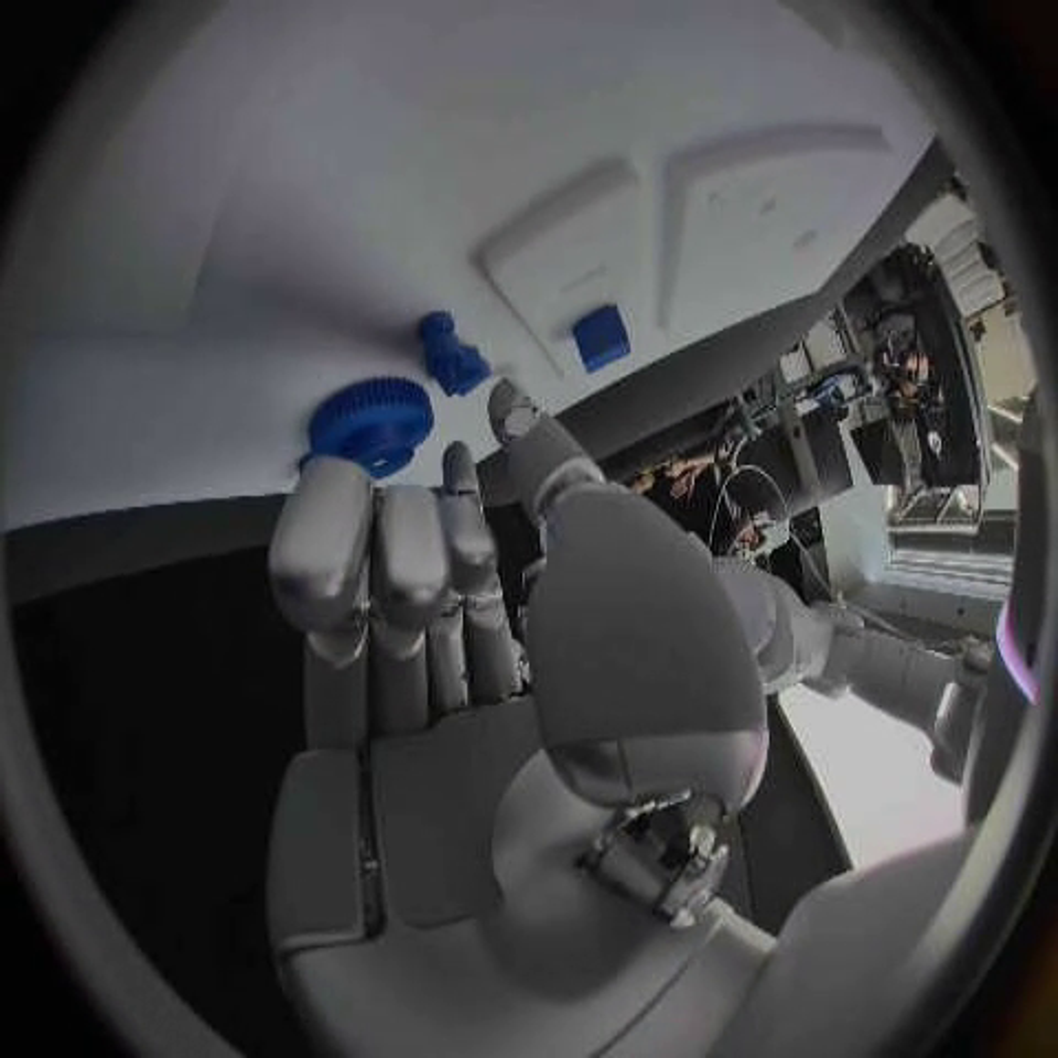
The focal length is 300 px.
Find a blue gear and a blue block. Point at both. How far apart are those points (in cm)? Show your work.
Blue gear: pixel (369, 422), depth ≈ 11.1 cm
Blue block: pixel (600, 336), depth ≈ 11.0 cm
Gap across the image ≈ 10.0 cm
Depth gap = 11.1 − 11.0 = 0.1 cm
Straight-line distance = √(gap across the image² + depth gap²) = √(10.0² + 0.1²) = 10.0 cm
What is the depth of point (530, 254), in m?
0.074
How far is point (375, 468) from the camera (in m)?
0.131
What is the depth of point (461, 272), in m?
0.080
